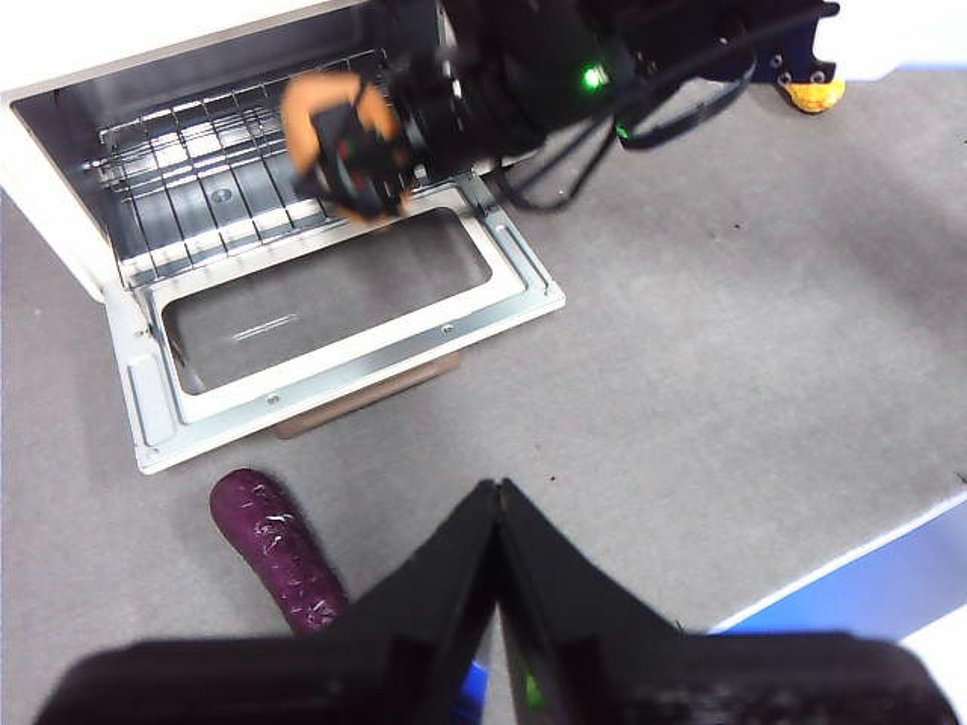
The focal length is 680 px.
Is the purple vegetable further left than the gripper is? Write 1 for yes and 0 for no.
1
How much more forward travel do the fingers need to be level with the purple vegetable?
24.6 cm.
